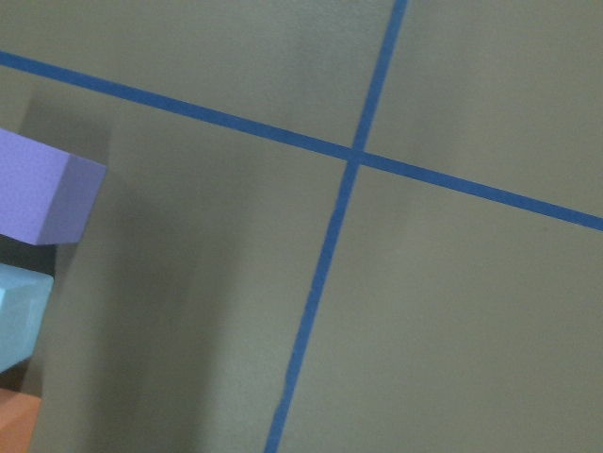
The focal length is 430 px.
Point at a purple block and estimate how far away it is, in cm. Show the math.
Pixel: (49, 186)
Endpoints: (20, 241), (53, 148)
Apparent span = √((53 - 20)² + (241 - 148)²) = 99 px
Real span ≈ 5.9 cm
Depth = focal length × real span / apparent span = 430 × 5.9 / 99 = 25.6 cm
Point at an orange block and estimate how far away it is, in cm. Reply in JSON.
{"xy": [20, 408], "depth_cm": 30.1}
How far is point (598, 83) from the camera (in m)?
0.349
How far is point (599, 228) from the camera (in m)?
0.350
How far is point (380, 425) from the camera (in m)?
0.339
